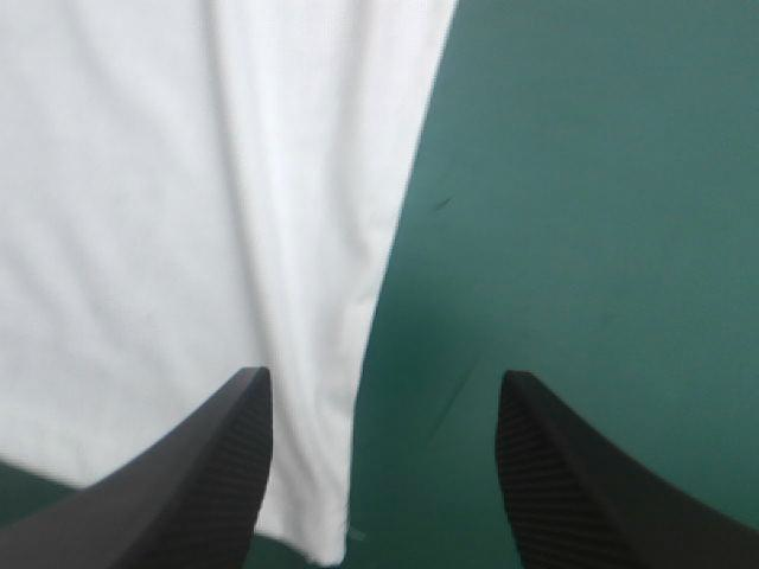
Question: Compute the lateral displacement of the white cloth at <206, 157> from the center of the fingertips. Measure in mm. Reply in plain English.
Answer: Measured left/right from the fingertips, the white cloth at <206, 157> sits 73 mm left.

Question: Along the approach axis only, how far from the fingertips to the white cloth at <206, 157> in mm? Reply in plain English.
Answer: The white cloth at <206, 157> lies ahead of the gripper tips, along the gripper axis, by 141 mm.

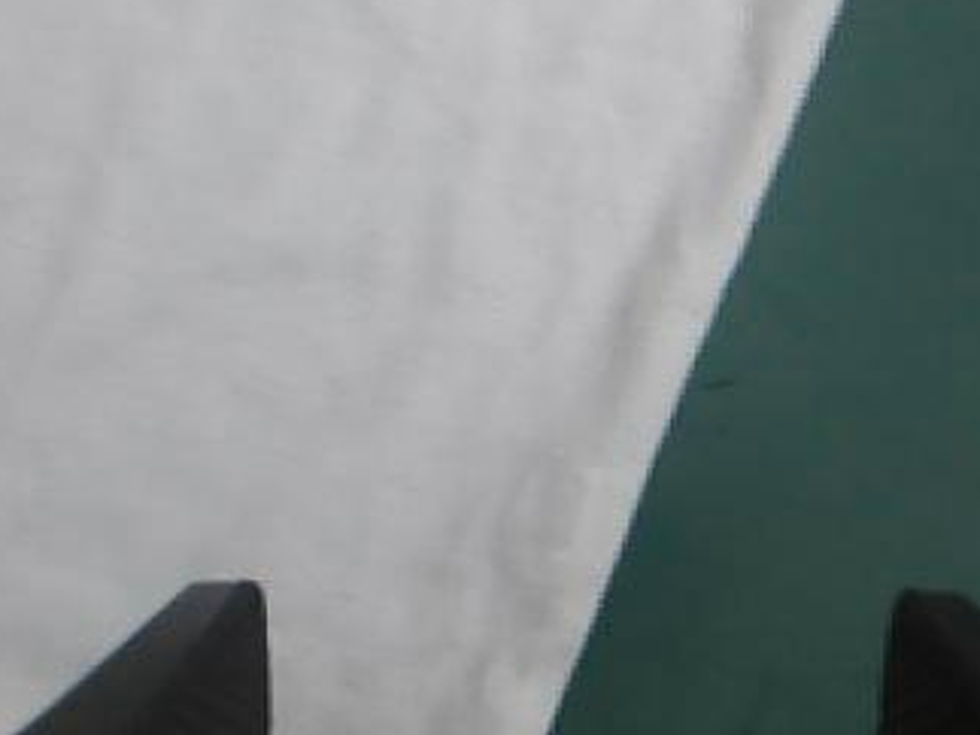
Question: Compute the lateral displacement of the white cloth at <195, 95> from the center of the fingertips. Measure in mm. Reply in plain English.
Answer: Measured left/right from the fingertips, the white cloth at <195, 95> sits 72 mm left.

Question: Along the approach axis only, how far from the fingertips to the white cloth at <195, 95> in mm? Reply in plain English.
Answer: The white cloth at <195, 95> lies ahead of the gripper tips, along the gripper axis, by 180 mm.

